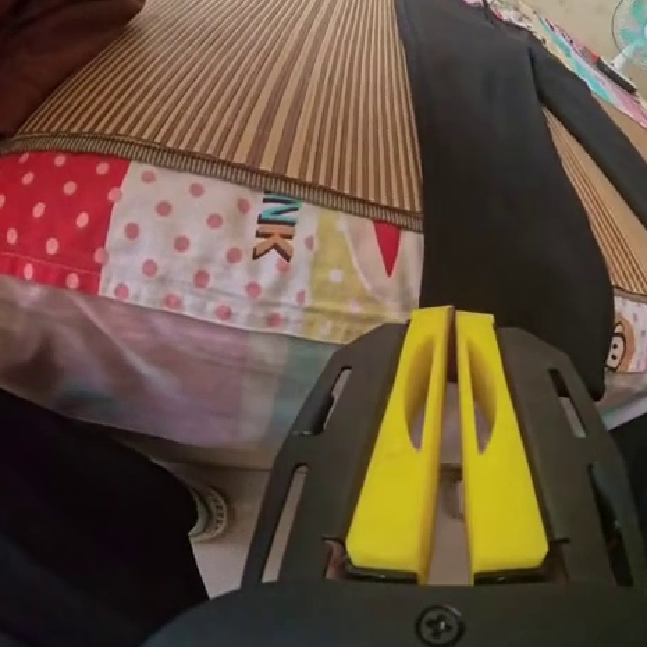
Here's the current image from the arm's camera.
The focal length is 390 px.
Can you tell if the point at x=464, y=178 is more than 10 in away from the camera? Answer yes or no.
yes
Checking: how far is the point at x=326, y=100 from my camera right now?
around 16.7 in
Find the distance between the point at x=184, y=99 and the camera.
around 14.2 in
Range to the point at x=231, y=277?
around 12.5 in
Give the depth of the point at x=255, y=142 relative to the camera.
around 14.0 in
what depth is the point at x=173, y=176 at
around 12.5 in
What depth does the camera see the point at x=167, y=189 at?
around 12.3 in
